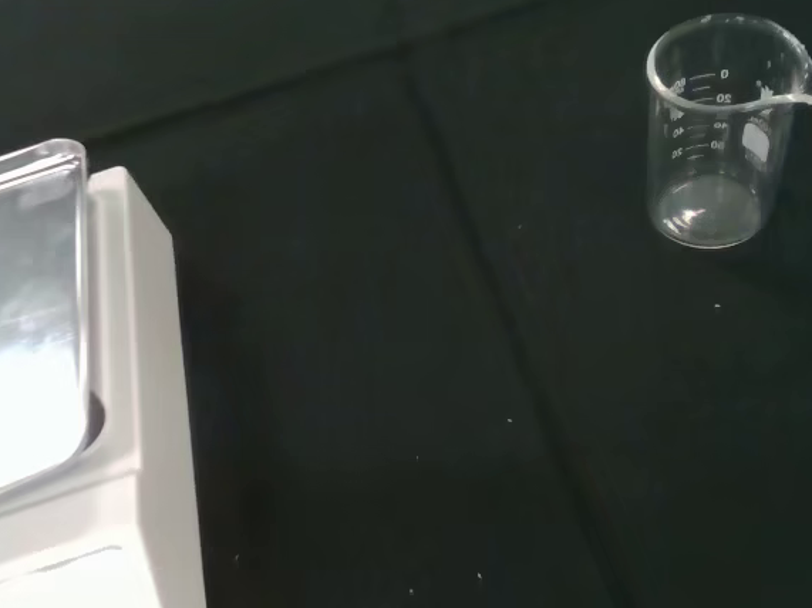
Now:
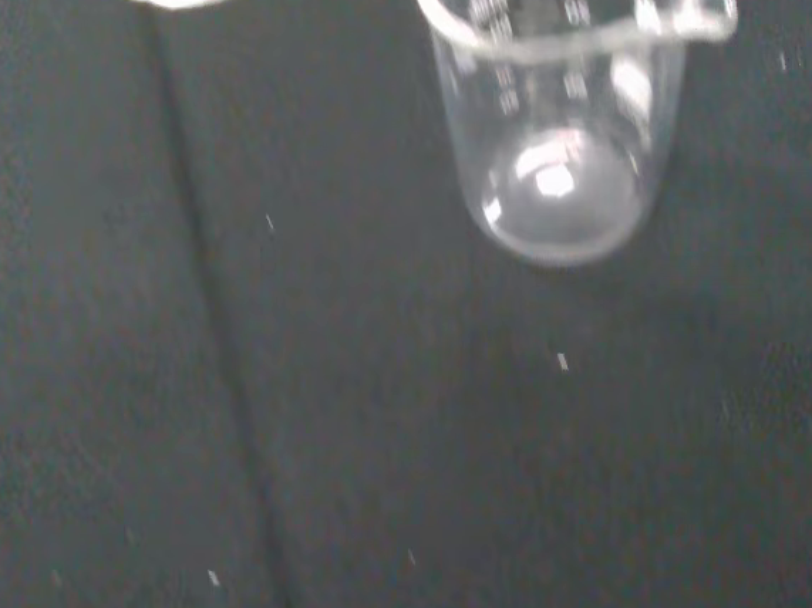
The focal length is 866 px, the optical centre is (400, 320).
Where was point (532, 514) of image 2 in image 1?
[697, 384]
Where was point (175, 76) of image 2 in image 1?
[444, 142]
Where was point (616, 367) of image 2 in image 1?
[746, 307]
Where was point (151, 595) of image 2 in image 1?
[465, 424]
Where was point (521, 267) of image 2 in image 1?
[682, 253]
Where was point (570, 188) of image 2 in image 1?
[717, 203]
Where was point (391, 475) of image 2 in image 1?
[608, 363]
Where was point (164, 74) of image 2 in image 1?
[436, 141]
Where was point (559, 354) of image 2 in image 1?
[709, 300]
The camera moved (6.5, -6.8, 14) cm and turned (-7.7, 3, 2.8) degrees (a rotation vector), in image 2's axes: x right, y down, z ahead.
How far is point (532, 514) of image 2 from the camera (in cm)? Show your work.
Same point in image 1: (697, 384)
Lens distortion: small
Corrected for the turn = (697, 384) rotated by (7.7, -3, -2.8) degrees = (647, 254)
Shift in y = 254 − 514 = -260 px
Pixels from centre = 254 − 320 = -66 px
Depth = (focal length × move down − pixels from centre × move ahead) / shift = (866 × (-6.8) − (-66) × 14) / (-260) = (-5888.8 − (-924)) / (-260) = -4964.8 / (-260) = 19.1 cm
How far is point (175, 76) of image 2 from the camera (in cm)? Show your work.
Same point in image 1: (444, 142)
Lens distortion: small
Corrected for the turn = (444, 142) rotated by (7.7, -3, -2.8) degrees = (387, 16)
Shift in x = 387 − 175 = 212 px
Pixels from centre = 387 − 400 = -13 px
Depth = (focal length × move right − pixels from centre × move ahead) / shift = (866 × 6.5 − (-13) × 14) / 212 = (5629 − (-182)) / 212 = 5811 / 212 = 27.4 cm
